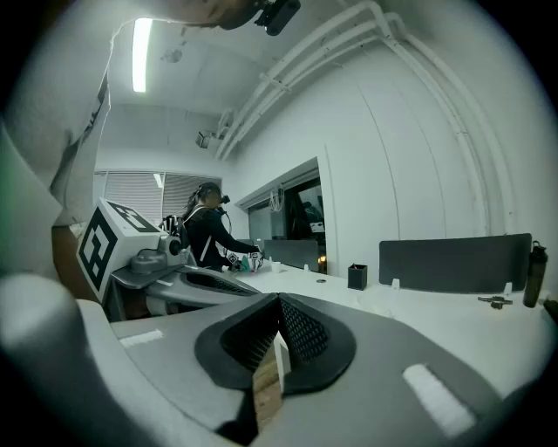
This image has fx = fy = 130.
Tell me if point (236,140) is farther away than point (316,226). Yes
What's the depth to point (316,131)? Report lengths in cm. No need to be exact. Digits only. 110
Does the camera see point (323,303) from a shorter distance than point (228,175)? Yes
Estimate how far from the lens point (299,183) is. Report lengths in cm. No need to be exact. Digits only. 150
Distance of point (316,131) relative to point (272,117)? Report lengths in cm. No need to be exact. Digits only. 98
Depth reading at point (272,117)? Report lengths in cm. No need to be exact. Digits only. 164
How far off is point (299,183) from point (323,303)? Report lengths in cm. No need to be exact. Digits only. 152
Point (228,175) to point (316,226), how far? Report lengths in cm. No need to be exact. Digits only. 211
